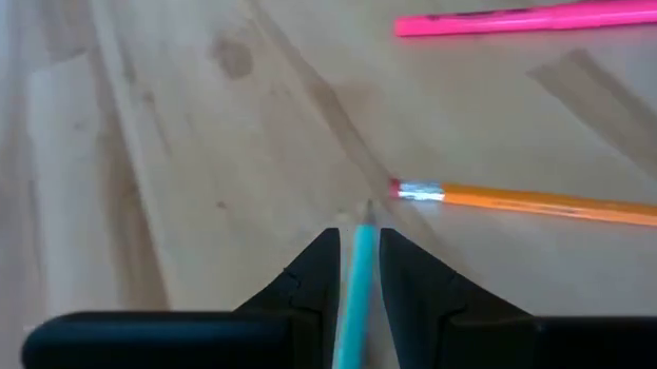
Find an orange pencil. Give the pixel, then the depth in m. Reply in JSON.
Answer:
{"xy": [520, 200], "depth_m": 0.127}

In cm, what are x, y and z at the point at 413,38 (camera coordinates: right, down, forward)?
(4.5, -7.8, 18.1)

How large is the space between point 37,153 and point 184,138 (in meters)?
0.08

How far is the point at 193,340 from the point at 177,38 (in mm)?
215

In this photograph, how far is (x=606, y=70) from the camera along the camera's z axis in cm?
15.6

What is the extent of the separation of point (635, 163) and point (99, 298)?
0.711 feet

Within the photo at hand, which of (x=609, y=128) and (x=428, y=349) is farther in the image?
(x=609, y=128)

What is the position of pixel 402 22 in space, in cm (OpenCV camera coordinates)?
(3.8, -8.4, 17.7)

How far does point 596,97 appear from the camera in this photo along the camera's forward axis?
0.15 meters

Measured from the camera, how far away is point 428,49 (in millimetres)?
176

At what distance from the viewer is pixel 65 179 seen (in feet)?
0.54

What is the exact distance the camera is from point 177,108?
0.581ft

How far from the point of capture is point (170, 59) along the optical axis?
0.20 m

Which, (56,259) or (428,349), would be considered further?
(56,259)

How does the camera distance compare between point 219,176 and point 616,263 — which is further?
point 219,176

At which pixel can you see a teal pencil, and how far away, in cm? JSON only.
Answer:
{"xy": [355, 295], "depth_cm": 11.9}

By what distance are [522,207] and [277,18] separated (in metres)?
0.17

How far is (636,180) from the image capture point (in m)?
0.13

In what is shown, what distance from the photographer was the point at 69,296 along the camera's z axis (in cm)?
13.4
